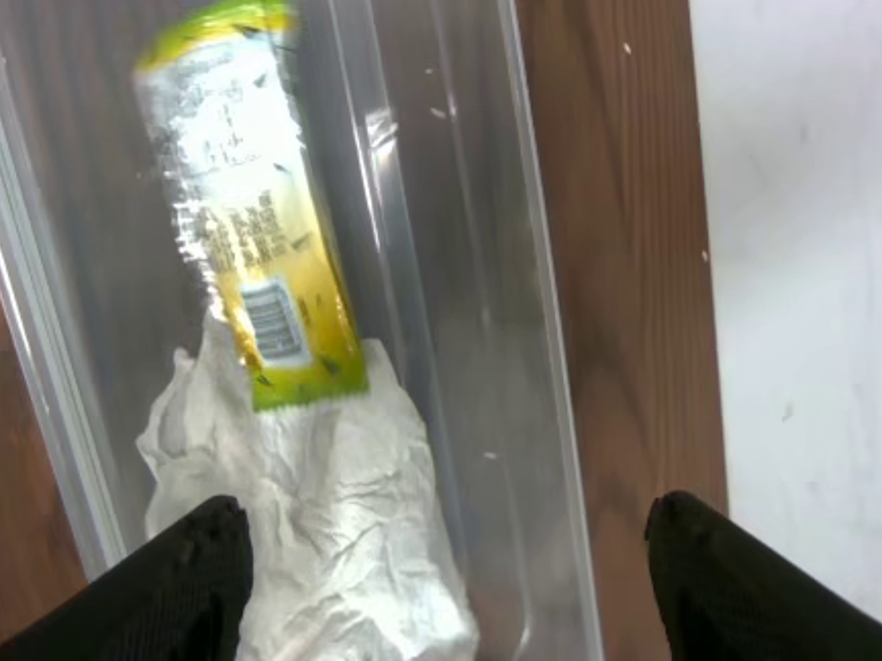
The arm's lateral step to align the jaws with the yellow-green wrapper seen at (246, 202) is 60 mm to the left.
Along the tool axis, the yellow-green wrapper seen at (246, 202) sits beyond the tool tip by 125 mm.
